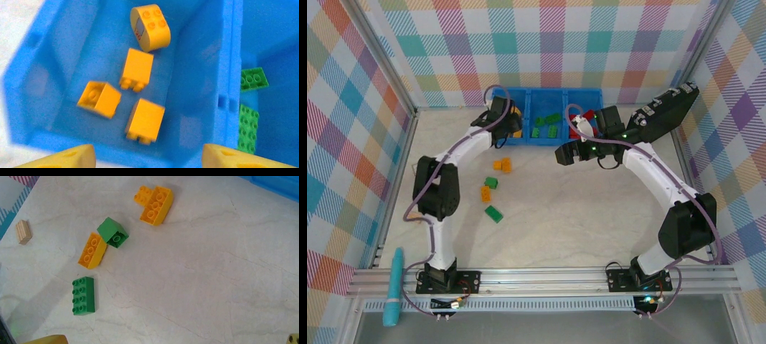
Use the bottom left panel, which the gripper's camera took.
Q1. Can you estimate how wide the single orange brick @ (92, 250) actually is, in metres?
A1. 0.039 m.

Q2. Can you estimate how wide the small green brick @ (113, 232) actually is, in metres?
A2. 0.049 m.

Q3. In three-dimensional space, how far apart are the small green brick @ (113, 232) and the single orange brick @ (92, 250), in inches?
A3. 2.6 in.

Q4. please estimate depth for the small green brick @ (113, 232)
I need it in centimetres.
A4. 36.5 cm.

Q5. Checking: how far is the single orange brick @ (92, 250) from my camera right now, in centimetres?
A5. 40.1 cm.

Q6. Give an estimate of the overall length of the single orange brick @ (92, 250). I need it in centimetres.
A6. 6.3 cm.

